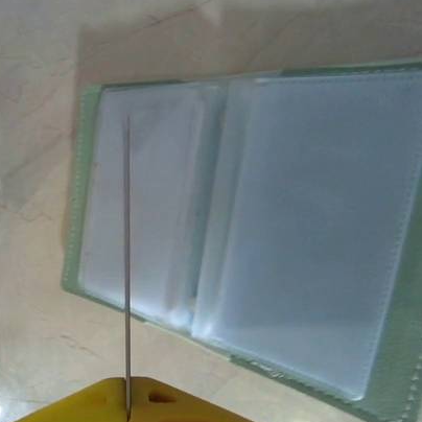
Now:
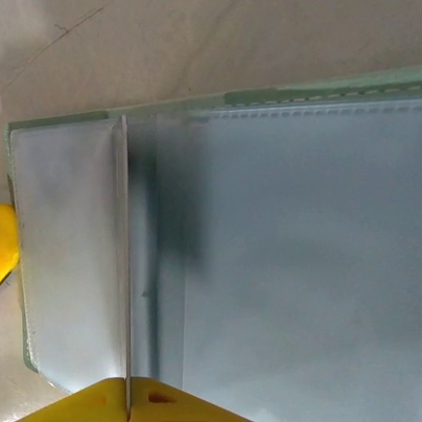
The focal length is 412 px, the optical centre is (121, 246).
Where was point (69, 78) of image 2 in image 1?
[152, 56]
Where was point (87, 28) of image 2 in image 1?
[176, 21]
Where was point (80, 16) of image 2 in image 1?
[172, 11]
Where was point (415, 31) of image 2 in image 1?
[405, 49]
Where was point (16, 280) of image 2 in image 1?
[60, 216]
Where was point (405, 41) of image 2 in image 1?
[399, 53]
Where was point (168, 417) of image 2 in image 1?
on the gripper
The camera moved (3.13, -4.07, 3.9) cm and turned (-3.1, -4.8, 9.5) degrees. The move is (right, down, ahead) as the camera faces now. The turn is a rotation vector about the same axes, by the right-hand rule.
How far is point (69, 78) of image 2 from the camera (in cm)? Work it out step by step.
In image 1: (152, 56)
Lens distortion: small
With the camera's turn undone = (152, 56) rotated by (3.1, 4.8, -9.5) degrees = (153, 21)
Parallax in x = 153 - 69 = 84 px
Pixels from centre = 153 - 121 = 32 px
Depth = (focal length * move right - pixels from centre * move ahead) / parallax = (412 * 3.13 - 32 * 3.9) / 84 = (1289.56 - 124.8) / 84 = 1164.76 / 84 = 13.9 cm
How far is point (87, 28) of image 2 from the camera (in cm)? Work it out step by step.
In image 1: (176, 21)
Lens distortion: small
With the camera's turn undone = (176, 21) rotated by (3.1, 4.8, -9.5) degrees = (172, -21)
Parallax in x = 172 - 87 = 85 px
Pixels from centre = 172 - 121 = 51 px
Depth = (focal length * move right - pixels from centre * move ahead) / parallax = (412 * 3.13 - 51 * 3.9) / 85 = (1289.56 - 198.9) / 85 = 1090.66 / 85 = 12.8 cm
